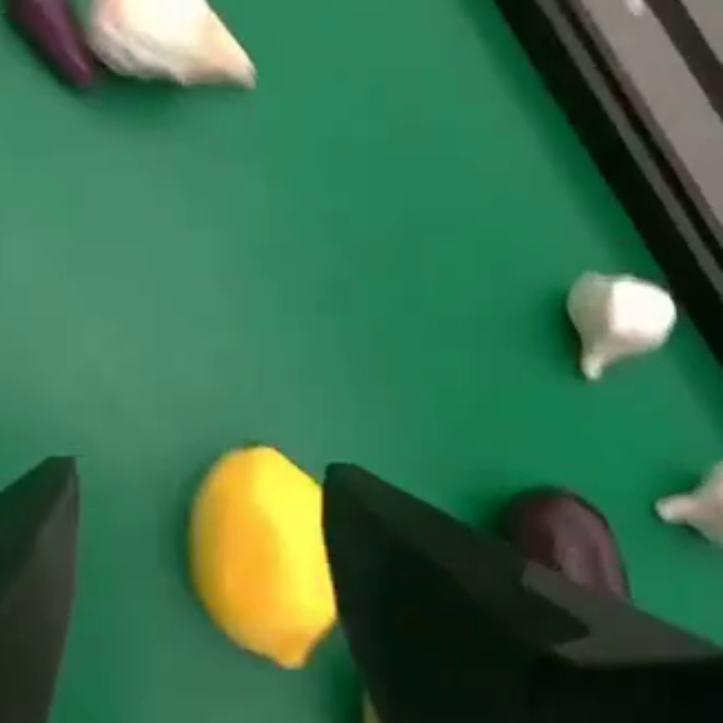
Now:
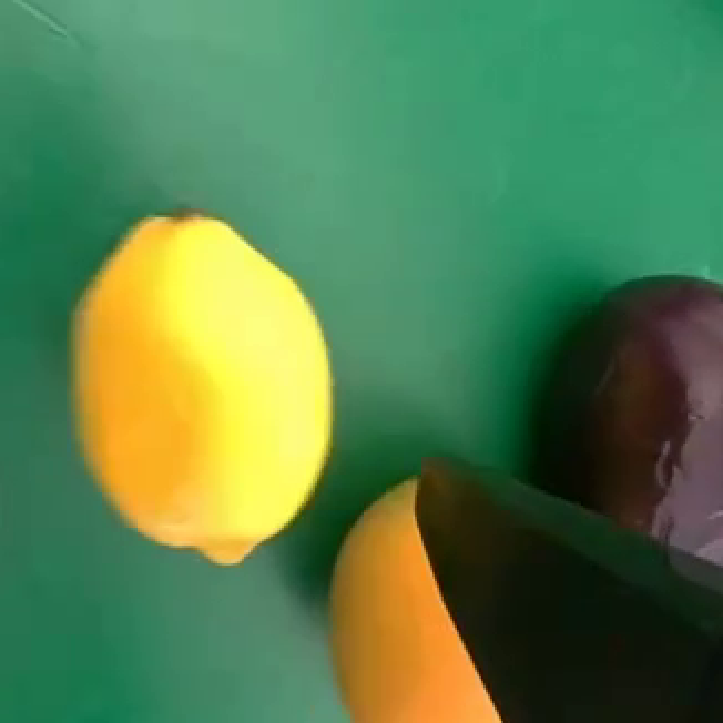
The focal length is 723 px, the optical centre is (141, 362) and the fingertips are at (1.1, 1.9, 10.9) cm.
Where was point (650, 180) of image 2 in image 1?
[518, 434]
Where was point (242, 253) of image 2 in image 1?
[288, 466]
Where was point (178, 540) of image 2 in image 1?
[262, 645]
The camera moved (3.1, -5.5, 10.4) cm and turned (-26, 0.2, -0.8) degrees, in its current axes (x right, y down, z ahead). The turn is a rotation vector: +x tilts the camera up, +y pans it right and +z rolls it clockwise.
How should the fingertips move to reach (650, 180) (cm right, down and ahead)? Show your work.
In image 1: (518, 434)
Lens distortion: small
Without the rotation = (518, 434) rotated by (26, -0.2, 0.8) degrees = (538, 100)
Disparity in x = 538 − 650 = -112 px
Pixels from centre = 538 − 141 = 397 px
Depth = (focal length × move right − pixels from centre × move ahead) / disparity = (723 × 3.1 − 397 × 10.4) / (-112) = (2241.3 − 4128.8) / (-112) = -1887.5 / (-112) = 16.9 cm
Right of the camera ≈ 12.1 cm
Down from the camera ≈ -4.3 cm
Offset = (right, down, depth) − fingertips = (12.1, -4.3, 16.9) − (1.1, 1.9, 10.9) = (11.0, -6.2, 6.0) cm
If I closed now, would that point be between the fingertips? no
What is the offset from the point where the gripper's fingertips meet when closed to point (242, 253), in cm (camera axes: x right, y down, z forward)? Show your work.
In image 1: (288, 466)
Lens distortion: small
Without the rotation = (288, 466) rotated by (26, -0.2, 0.8) degrees = (292, 132)
Disparity in y = 132 − 253 = -121 px
Pixels from centre = 132 − 362 = -230 px
Depth = (focal length × move down − pixels from centre × move ahead) / disparity = (723 × (-5.5) − (-230) × 10.4) / (-121) = (-3976.5 − (-2392)) / (-121) = -1584.5 / (-121) = 13.1 cm
Right of the camera = (x − centre x) × depth / focal length = (242 − 141) × 13.1 / 723 = 1.8 cm
Down from the camera = (y − centre y) × depth / focal length = (253 − 362) × 13.1 / 723 = -2.0 cm
Offset = (right, down, depth) − fingertips = (1.8, -2.0, 13.1) − (1.1, 1.9, 10.9) = (0.7, -3.9, 2.2) cm
If I closed now, would that point be between the fingertips? no
